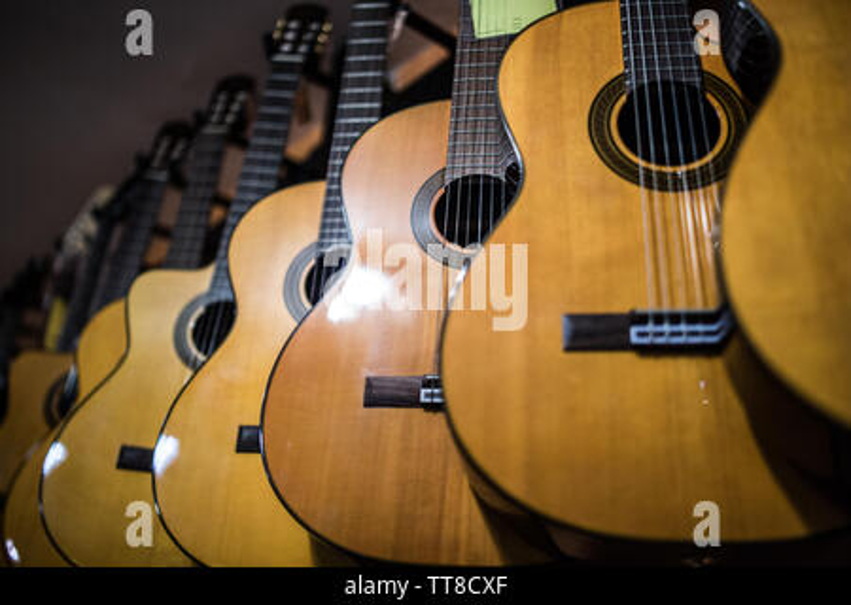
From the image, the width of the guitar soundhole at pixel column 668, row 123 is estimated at 3.2 inches.
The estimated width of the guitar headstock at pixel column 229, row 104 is 3.4 inches.
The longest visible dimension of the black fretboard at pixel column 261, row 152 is 17.5 inches.
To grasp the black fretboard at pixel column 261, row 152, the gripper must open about 2.6 inches.
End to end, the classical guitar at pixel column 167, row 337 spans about 33.9 inches.
